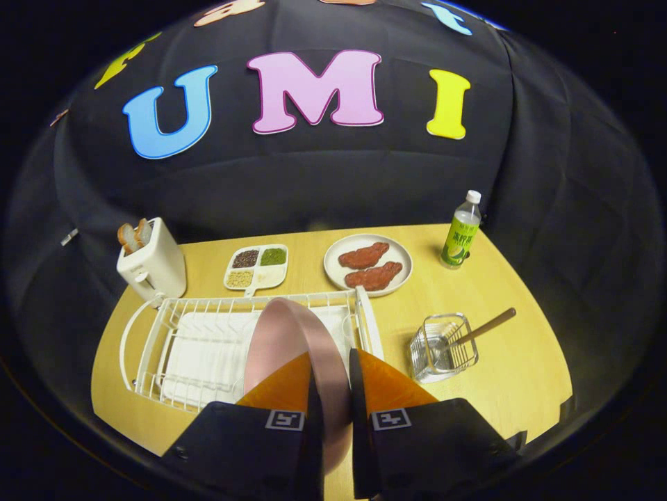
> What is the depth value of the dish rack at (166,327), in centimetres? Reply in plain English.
Its depth is about 36.8 centimeters.
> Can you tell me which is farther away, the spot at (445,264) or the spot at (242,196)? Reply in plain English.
The spot at (242,196), it's more distant.
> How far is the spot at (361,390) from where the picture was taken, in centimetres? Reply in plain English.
8.7 centimeters or so.
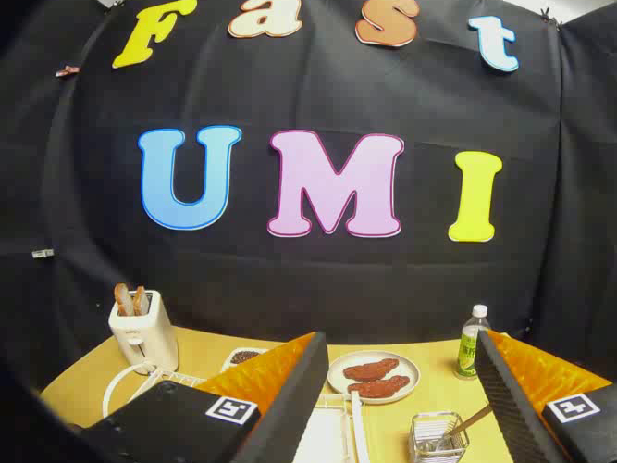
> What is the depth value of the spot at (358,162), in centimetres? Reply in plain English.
Its depth is about 75.0 centimeters.
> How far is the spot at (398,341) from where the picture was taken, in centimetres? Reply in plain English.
81.4 centimeters or so.
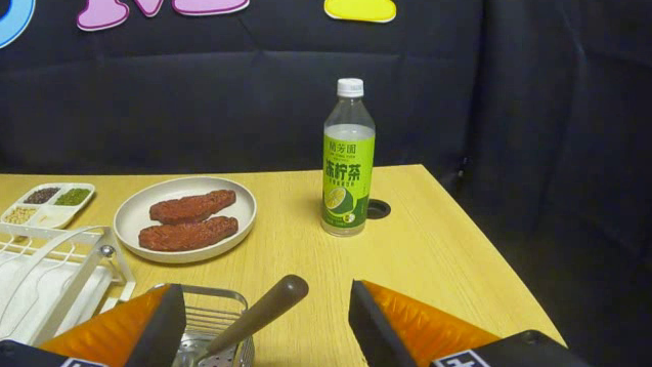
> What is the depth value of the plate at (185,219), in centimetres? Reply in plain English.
Its depth is about 41.7 centimeters.
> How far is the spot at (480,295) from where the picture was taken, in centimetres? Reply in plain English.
31.8 centimeters or so.
